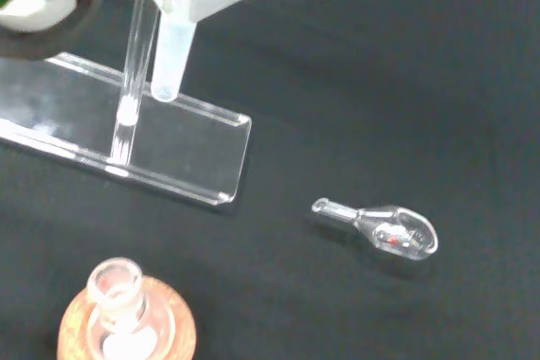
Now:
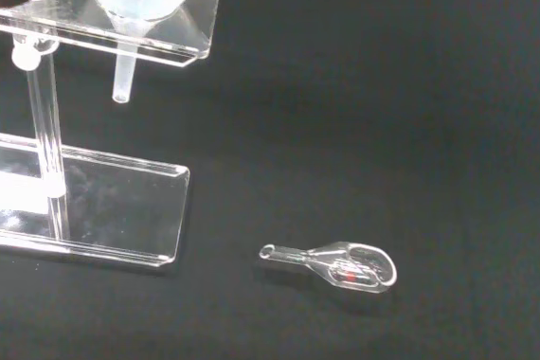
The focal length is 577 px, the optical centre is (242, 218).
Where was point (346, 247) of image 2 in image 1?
[395, 211]
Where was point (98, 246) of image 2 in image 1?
[163, 177]
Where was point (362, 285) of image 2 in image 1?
[403, 251]
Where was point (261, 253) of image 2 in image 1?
[315, 206]
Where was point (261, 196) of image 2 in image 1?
[316, 156]
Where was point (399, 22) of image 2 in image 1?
[453, 18]
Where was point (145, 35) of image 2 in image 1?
out of view
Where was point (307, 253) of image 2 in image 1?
[357, 212]
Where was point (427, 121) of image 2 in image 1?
[473, 114]
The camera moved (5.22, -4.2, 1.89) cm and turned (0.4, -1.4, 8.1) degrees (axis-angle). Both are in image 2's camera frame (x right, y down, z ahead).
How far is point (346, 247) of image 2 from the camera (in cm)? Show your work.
In image 1: (395, 211)
Lens distortion: small
Without the rotation = (395, 211) rotated by (-0.4, 1.4, -8.1) degrees = (408, 192)
Shift in x = 408 - 346 = 62 px
Pixels from centre = 408 - 242 = 166 px
Depth = (focal length · move right - pixels from centre · move ahead) / shift = (577 · 5.22 - 166 · 1.89) / 62 = (3011.94 - 313.74) / 62 = 2698.2 / 62 = 43.5 cm
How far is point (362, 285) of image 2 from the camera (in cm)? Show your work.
In image 1: (403, 251)
Lens distortion: small
Without the rotation = (403, 251) rotated by (-0.4, 1.4, -8.1) degrees = (422, 231)
Shift in x = 422 - 362 = 60 px
Pixels from centre = 422 - 242 = 180 px
Depth = (focal length · move right - pixels from centre · move ahead) / shift = (577 · 5.22 - 180 · 1.89) / 60 = (3011.94 - 340.2) / 60 = 2671.74 / 60 = 44.5 cm
